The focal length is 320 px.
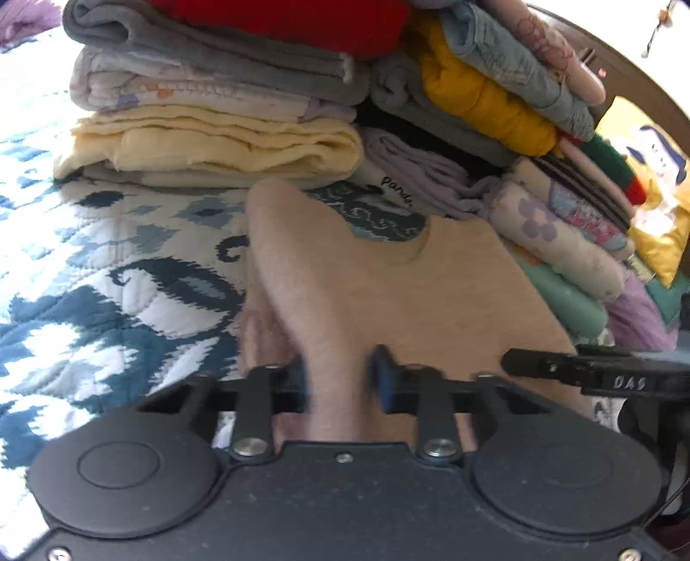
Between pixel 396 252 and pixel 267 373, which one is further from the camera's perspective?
pixel 396 252

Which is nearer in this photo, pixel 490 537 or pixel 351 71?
pixel 490 537

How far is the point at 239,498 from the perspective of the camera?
0.045 meters

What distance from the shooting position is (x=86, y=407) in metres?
0.112

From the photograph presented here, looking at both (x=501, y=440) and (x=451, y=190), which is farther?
(x=451, y=190)

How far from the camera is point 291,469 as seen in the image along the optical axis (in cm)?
5.4

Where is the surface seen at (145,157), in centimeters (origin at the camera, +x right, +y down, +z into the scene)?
(-15.2, -9.1, 19.6)

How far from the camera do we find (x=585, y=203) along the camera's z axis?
0.295 meters

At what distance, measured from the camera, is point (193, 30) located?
5.76 inches

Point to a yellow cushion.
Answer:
[660,216]

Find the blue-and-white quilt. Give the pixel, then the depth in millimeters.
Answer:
(108, 302), 150 millimeters

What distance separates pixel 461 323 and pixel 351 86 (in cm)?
19.9

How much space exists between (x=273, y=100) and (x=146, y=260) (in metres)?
0.150

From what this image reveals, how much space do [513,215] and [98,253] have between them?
37.1cm

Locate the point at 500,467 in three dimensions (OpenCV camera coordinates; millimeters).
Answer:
(31, 38, 50)

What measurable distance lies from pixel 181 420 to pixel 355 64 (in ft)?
0.807

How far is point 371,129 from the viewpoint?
0.916ft

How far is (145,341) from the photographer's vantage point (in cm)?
14.9

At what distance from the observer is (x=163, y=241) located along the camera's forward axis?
19.3 centimetres
